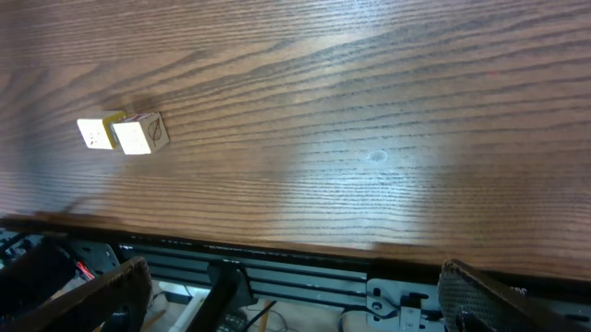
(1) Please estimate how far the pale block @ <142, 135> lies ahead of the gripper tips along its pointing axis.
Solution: Around 17.7 centimeters
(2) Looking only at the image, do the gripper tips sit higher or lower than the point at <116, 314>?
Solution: Higher
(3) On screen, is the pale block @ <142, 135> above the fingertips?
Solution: Yes
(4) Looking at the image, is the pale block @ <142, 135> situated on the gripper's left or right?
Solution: Left
